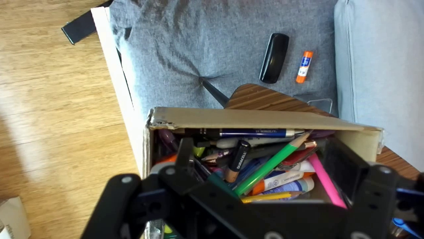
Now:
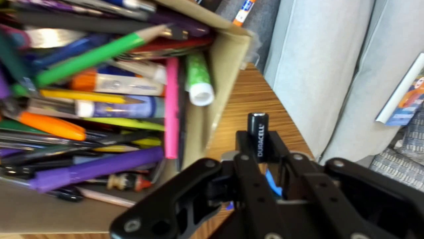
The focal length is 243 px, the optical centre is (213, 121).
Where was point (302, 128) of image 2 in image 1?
[402, 156]
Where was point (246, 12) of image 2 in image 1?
[306, 66]
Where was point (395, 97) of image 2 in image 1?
out of view
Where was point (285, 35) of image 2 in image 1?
[351, 75]
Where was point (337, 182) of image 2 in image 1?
on the gripper
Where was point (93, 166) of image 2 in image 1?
out of view
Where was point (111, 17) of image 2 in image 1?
[274, 143]
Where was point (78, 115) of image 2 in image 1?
hidden
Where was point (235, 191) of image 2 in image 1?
on the gripper
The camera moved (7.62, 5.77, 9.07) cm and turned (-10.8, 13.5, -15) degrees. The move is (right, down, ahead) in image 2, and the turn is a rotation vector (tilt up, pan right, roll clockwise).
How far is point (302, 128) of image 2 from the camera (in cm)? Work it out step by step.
Match in image 1: (402, 156)
Lens distortion: small
With the camera's turn undone = (402, 156) rotated by (10.8, -13.5, 15) degrees = (313, 142)
Disparity in y = 142 - 128 = 14 px
Pixels from centre = 142 - 121 = 21 px
Depth = (focal length × move down - pixels from centre × move ahead) / disparity = (243 × 5.77 - 21 × 9.07) / 14 = (1402.11 - 190.47) / 14 = 1211.64 / 14 = 86.5 cm
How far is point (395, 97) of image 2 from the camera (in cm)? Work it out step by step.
Match in image 1: out of view, so can't triangulate
Depth ≈ 89.0 cm
